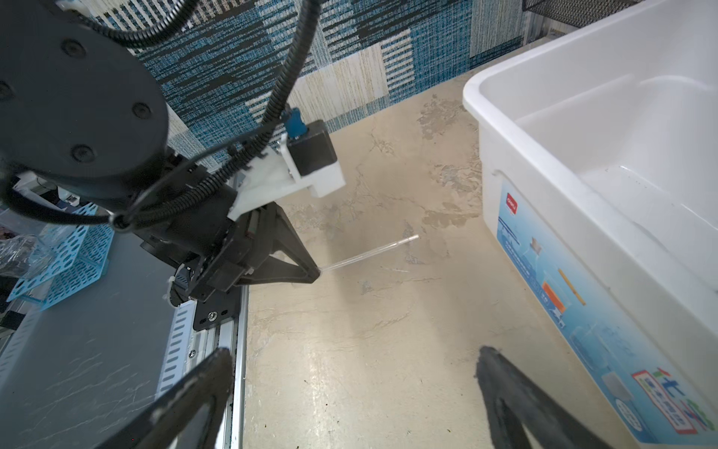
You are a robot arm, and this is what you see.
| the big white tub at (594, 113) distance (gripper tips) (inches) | 14 |
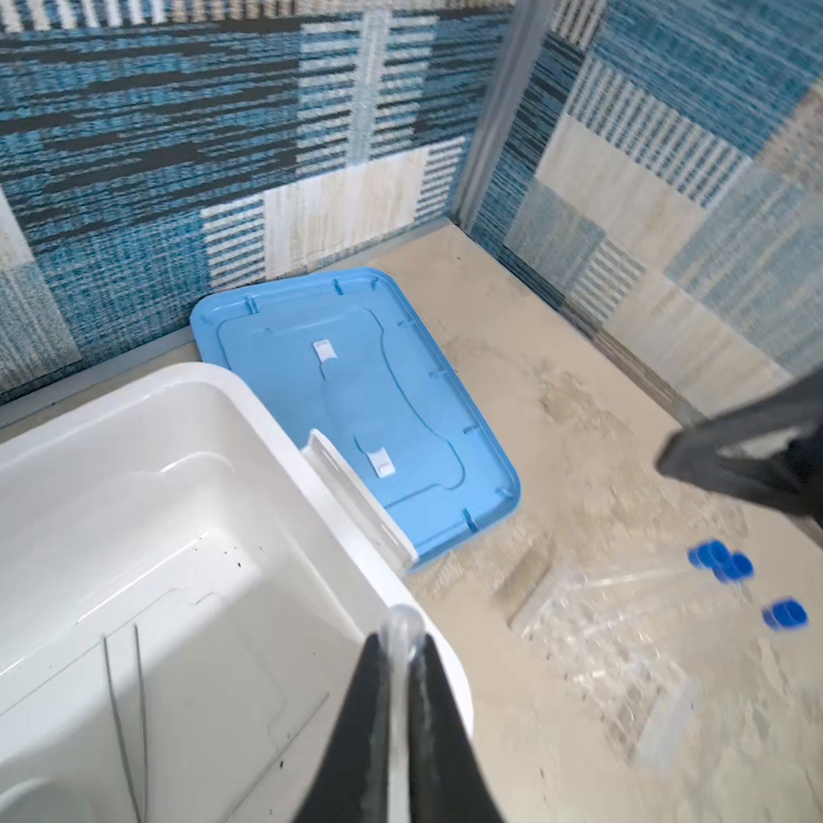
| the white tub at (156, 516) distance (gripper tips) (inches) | 11 |
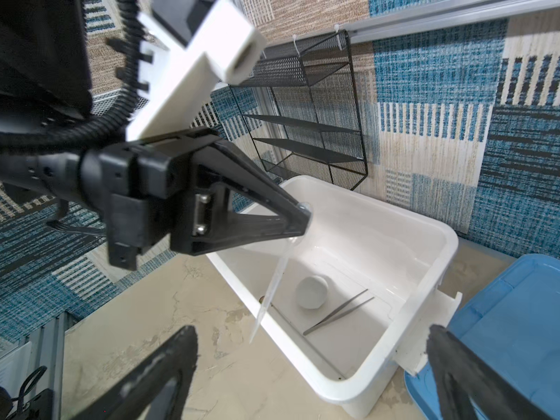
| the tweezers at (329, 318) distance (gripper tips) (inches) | 14 |
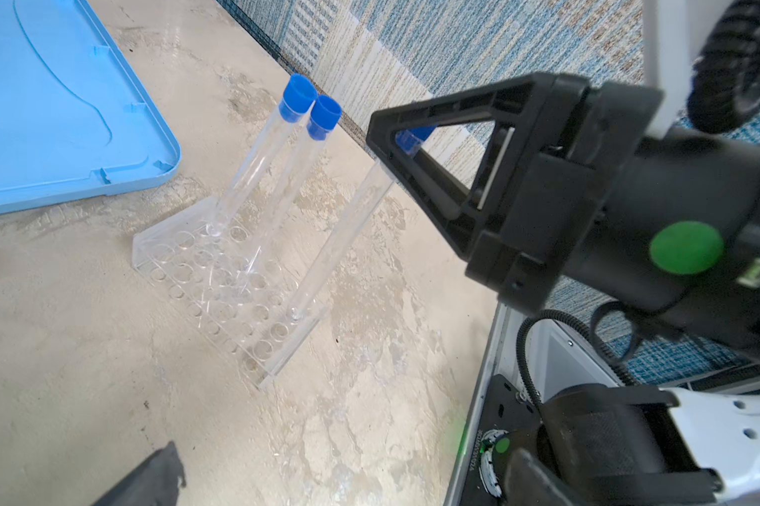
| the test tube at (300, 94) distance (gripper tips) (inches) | 7 |
